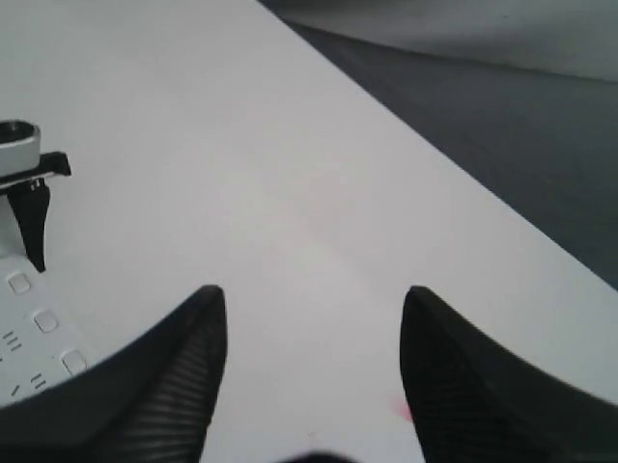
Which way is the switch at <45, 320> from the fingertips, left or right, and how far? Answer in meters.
left by 0.205
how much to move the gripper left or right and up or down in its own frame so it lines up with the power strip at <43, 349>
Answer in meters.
left by 0.199, down by 0.151
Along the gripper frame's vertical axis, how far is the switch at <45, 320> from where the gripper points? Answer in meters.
down by 0.138
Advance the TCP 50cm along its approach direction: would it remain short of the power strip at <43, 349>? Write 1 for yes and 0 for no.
0
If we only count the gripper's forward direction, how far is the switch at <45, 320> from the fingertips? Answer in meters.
0.225
